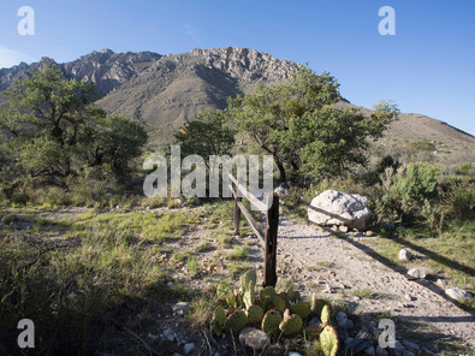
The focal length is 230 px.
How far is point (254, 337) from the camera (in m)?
2.477
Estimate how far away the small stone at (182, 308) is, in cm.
307.2
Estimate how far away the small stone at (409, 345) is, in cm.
262.9
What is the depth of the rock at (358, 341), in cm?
247.5
